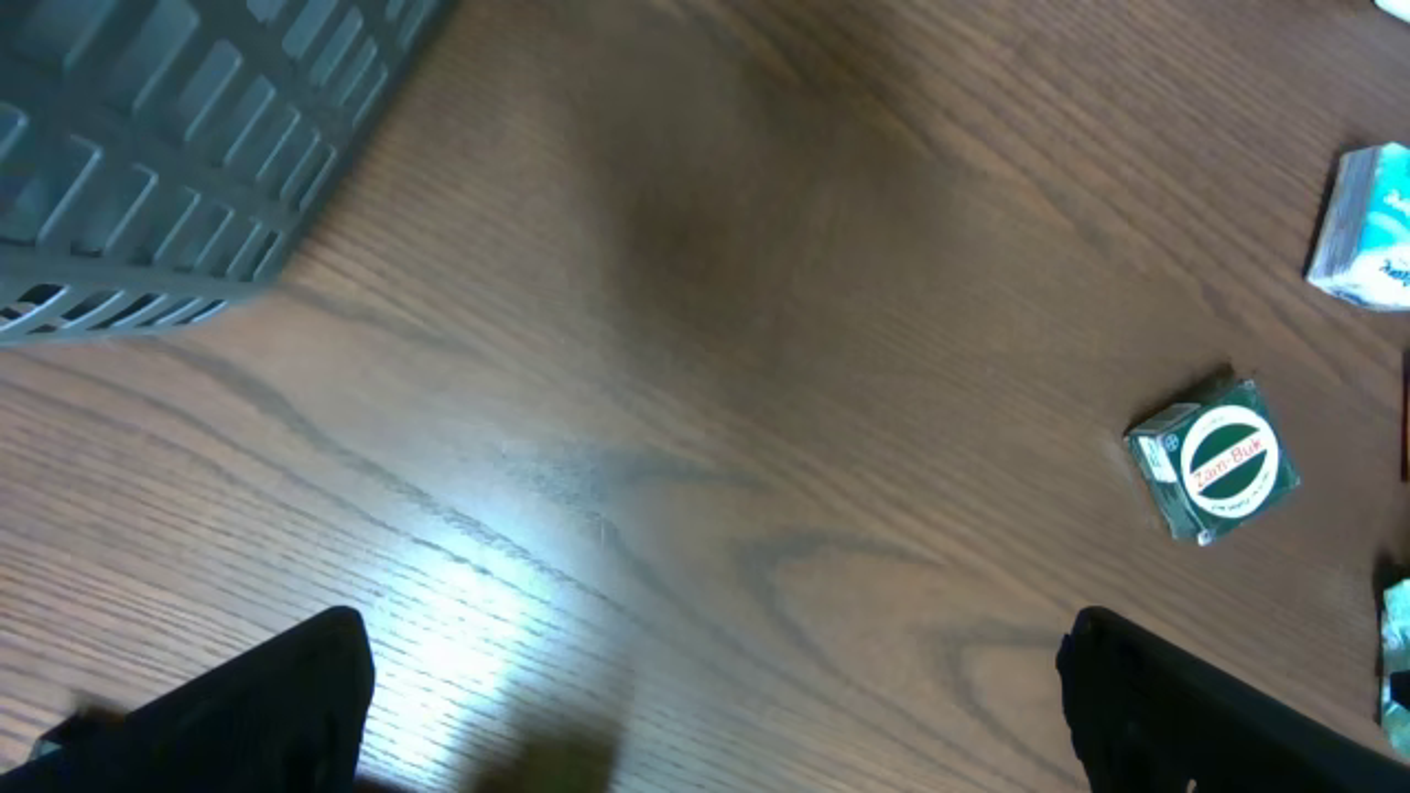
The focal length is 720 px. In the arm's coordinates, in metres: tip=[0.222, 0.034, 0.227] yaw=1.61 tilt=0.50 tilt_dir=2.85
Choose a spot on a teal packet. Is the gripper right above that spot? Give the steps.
Teal packet: at (1358, 272)
Where the gripper would land: (617, 476)
Error right in the image ≈ 0.367 m
Error up in the image ≈ 0.106 m
Image right, in the arm's axes = (cos(yaw), sin(yaw)) = (cos(1.61), sin(1.61)) = (-0.039, 0.999)
Image up, in the arm's axes = (-sin(yaw), cos(yaw)) = (-0.999, -0.039)
Move = error right · image right + error up · image up = 0.367 · (-0.039, 0.999) + 0.106 · (-0.999, -0.039) = (-0.120, 0.362) m
Goal = tip + move = (0.222, 0.034) + (-0.120, 0.362) = (0.102, 0.396) m
Length of the move = √((-0.120)² + 0.362²) = 0.381 m
Lined up (within 0.02 m)? 0.381 ≥ 0.02, so no
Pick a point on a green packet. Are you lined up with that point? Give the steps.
Green packet: at (1217, 465)
Where the gripper would land: (617, 476)
Error right in the image ≈ 0.295 m
Error up in the image ≈ 0.007 m
Image right, in the arm's axes = (cos(yaw), sin(yaw)) = (cos(1.61), sin(1.61)) = (-0.039, 0.999)
Image up, in the arm's axes = (-sin(yaw), cos(yaw)) = (-0.999, -0.039)
Move = error right · image right + error up · image up = 0.295 · (-0.039, 0.999) + 0.007 · (-0.999, -0.039) = (-0.018, 0.294) m
Goal = tip + move = (0.222, 0.034) + (-0.018, 0.294) = (0.204, 0.328) m
Length of the move = √((-0.018)² + 0.294²) = 0.295 m
Lined up (within 0.02 m)? 0.295 ≥ 0.02, so no
